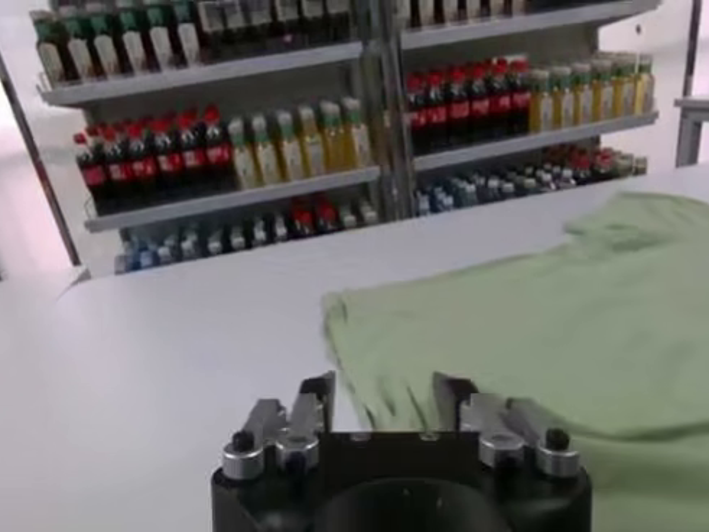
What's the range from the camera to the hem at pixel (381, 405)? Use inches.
13.4
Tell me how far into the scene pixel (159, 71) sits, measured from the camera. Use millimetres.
1362
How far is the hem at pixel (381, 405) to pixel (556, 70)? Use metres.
1.570
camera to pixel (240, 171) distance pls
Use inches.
57.4
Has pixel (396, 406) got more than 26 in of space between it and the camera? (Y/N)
N.
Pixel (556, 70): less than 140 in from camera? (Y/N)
Y.
